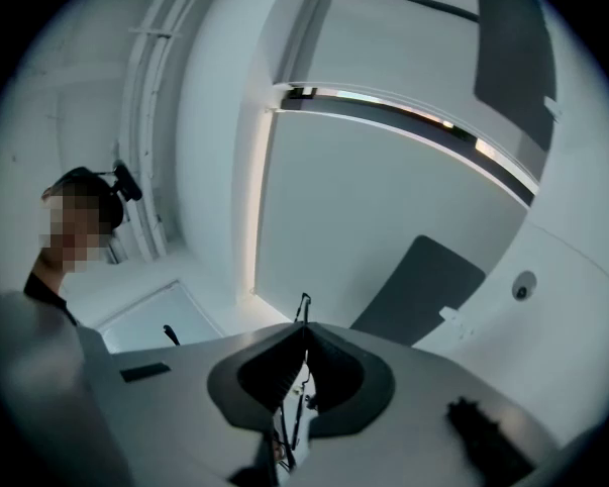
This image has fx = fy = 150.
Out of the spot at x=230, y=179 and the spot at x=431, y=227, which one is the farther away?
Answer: spot at x=230, y=179
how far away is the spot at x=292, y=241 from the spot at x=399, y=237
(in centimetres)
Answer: 50.4
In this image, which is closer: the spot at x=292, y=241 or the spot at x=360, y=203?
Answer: spot at x=360, y=203
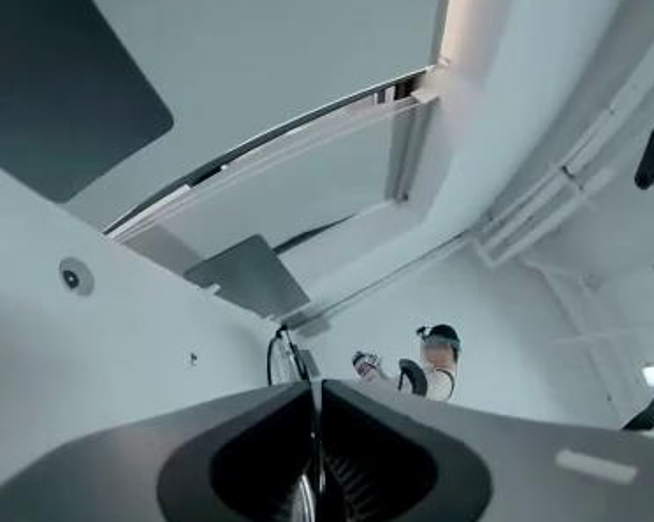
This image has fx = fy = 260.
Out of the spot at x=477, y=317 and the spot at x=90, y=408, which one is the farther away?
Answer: spot at x=477, y=317
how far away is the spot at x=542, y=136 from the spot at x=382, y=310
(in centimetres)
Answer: 199.1
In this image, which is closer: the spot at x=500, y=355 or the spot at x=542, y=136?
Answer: spot at x=542, y=136
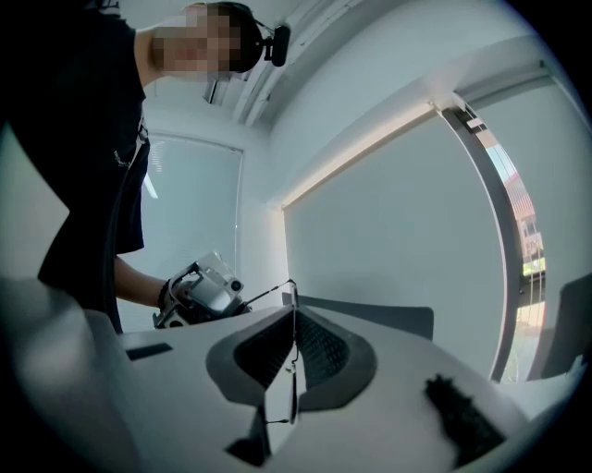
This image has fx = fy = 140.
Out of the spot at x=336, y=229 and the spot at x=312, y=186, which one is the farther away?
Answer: spot at x=312, y=186
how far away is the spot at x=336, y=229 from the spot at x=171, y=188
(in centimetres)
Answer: 125.4
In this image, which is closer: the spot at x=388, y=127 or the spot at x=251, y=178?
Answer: spot at x=388, y=127
